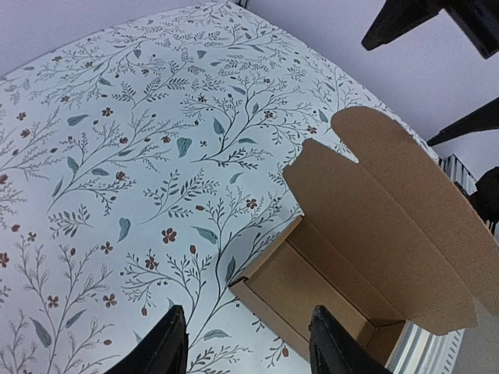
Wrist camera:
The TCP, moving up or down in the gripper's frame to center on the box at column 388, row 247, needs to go 5.2 centimeters down.
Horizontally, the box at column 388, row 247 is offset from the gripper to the right.
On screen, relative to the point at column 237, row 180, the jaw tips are lower.
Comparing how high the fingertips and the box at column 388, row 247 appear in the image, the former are lower.
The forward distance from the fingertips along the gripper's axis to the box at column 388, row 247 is 10.3 centimeters.
